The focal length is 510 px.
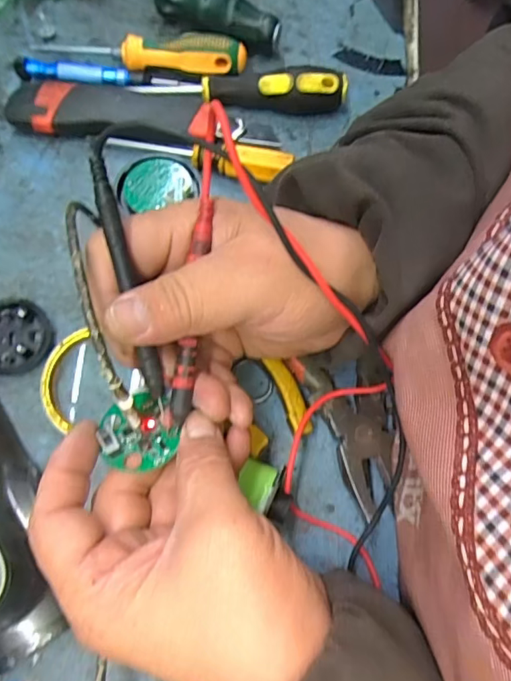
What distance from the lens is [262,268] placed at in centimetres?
20.8

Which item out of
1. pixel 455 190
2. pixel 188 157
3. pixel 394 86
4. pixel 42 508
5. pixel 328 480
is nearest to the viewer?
pixel 42 508

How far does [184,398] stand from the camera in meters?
0.231

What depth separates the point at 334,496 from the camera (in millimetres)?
291

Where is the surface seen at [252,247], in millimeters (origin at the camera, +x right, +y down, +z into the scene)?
(-1, -38, 213)

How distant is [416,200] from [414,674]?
19.6 centimetres

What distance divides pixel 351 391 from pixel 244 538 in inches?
4.98

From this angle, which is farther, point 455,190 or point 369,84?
point 369,84

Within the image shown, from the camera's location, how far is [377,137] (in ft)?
0.890

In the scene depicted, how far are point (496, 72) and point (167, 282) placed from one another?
232mm

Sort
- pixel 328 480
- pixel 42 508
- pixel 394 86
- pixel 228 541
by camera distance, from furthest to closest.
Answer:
pixel 394 86 → pixel 328 480 → pixel 42 508 → pixel 228 541

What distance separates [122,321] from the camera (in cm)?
19.9

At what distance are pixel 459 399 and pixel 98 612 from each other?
0.514 feet

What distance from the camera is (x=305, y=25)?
1.367 feet

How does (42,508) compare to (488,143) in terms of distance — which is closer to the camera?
(42,508)

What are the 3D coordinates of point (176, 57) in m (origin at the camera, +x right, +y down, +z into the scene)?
(-0.056, -0.202, 0.373)

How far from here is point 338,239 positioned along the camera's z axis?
0.773 feet

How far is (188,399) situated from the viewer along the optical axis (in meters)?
0.231

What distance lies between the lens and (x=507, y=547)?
0.160 meters

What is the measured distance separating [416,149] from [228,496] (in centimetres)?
19.4

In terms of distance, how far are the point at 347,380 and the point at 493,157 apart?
0.143m

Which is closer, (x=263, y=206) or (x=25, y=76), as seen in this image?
(x=263, y=206)

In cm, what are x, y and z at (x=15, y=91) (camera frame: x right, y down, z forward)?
(-17.3, -17.9, 37.9)
